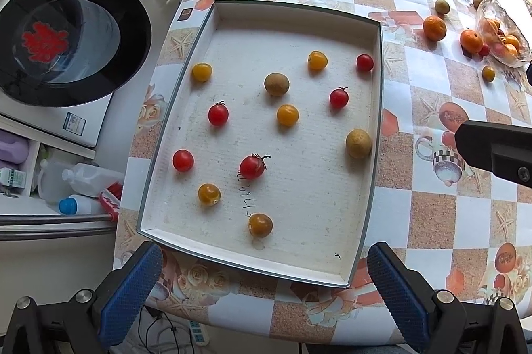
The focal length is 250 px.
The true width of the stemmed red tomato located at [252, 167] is 2cm.
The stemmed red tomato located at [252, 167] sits 23cm from the camera.
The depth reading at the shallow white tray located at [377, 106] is 22cm.
